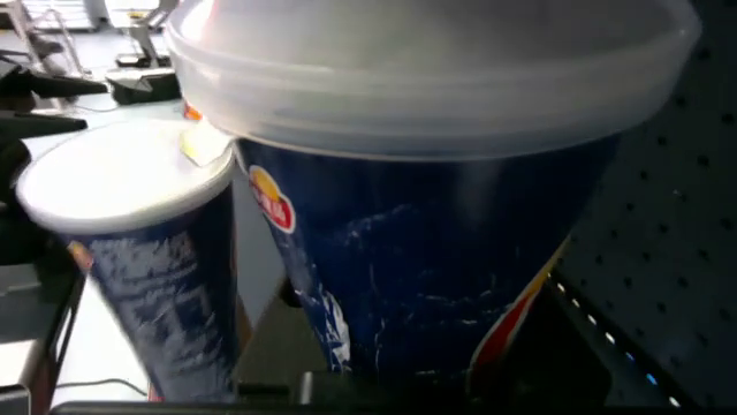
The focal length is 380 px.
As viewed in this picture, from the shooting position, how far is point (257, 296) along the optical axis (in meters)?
0.351

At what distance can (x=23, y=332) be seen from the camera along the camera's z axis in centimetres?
40.7

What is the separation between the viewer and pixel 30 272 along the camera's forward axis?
46.2cm

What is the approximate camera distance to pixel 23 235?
455mm

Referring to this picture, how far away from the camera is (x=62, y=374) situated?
412 millimetres

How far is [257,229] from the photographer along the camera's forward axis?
0.416m

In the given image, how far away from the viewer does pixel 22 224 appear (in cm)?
44.8

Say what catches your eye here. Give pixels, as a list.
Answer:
- standing can (151, 254)
- held can (438, 265)

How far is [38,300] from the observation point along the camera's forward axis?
1.438ft
